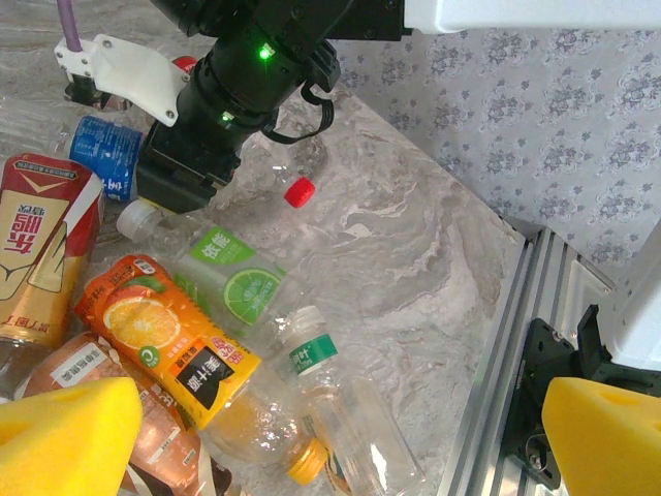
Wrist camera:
<question>Which is further into the scene, the spot at (636,358) or the spot at (170,469)?</question>
<answer>The spot at (636,358)</answer>
<question>From this vantage point, how far off is the spot at (219,410)?</question>
<answer>26.5 centimeters</answer>
<question>does the spot at (224,122) exceed 41 centimeters in distance from the camera
Answer yes or no.</question>
<answer>No</answer>
<question>Can you tell how far the spot at (507,346) is from the camera?</question>
<answer>49.5 centimeters</answer>
